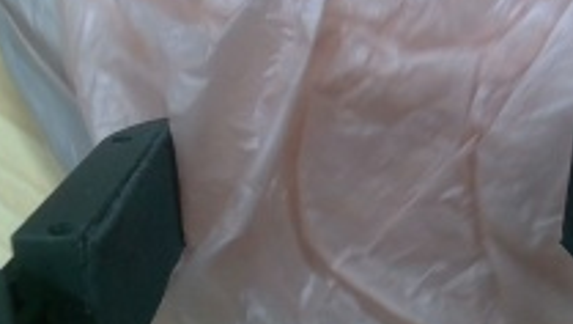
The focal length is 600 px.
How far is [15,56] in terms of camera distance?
0.131 m

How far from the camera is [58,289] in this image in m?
0.067

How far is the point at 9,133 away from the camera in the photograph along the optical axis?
5.71 inches

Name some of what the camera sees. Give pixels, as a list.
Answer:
- bag [453,31]

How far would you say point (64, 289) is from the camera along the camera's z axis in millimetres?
67

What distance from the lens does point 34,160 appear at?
0.462 ft

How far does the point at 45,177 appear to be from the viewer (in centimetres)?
13.6

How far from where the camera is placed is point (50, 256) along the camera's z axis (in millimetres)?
67

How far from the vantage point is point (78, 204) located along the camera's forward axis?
7.4 cm
